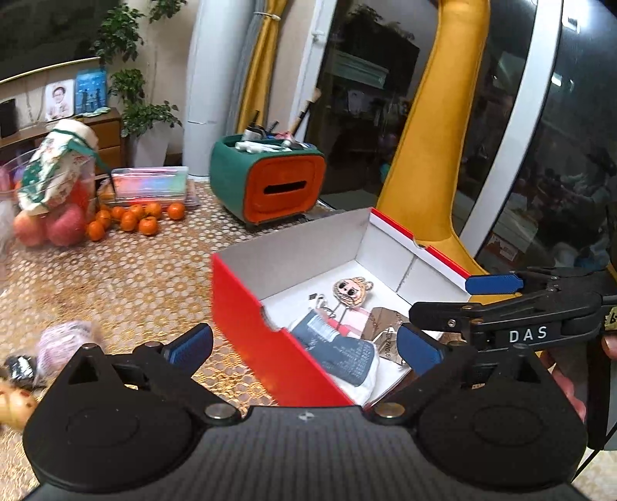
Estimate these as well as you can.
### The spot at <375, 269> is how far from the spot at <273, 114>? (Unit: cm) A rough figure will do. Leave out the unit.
139

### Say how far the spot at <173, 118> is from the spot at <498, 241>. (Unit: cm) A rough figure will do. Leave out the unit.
192

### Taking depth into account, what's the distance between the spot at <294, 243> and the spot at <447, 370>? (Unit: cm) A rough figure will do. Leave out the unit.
31

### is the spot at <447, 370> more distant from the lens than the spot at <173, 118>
nope

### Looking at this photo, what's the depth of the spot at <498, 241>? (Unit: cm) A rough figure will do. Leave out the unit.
127

